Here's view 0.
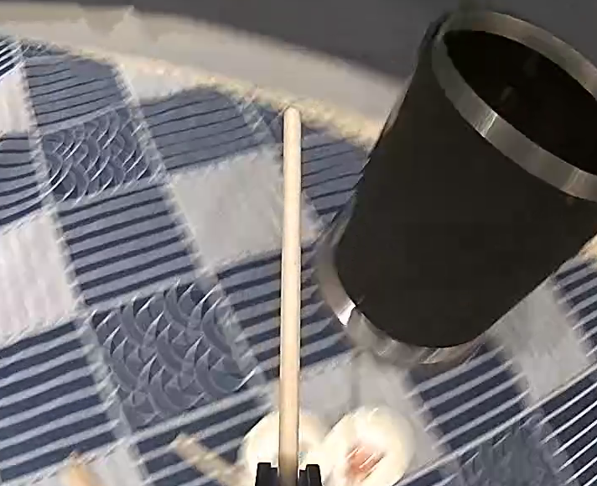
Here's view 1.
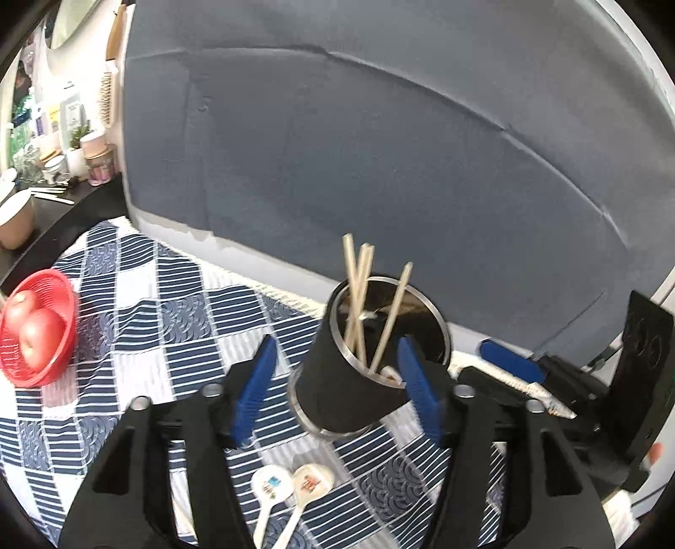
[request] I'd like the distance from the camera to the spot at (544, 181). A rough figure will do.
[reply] roughly 22 cm
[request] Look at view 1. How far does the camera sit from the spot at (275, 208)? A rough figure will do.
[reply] roughly 35 cm
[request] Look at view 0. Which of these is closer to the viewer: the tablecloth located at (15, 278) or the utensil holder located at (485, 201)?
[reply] the utensil holder
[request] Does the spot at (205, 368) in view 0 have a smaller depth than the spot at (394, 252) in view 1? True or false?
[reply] true
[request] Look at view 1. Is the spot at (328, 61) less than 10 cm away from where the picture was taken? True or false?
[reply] false
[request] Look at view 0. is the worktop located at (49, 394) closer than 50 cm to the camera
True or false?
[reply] true
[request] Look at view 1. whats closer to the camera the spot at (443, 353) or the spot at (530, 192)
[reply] the spot at (443, 353)
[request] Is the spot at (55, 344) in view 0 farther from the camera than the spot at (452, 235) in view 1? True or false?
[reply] false
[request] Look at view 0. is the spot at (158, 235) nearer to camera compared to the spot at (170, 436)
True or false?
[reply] false
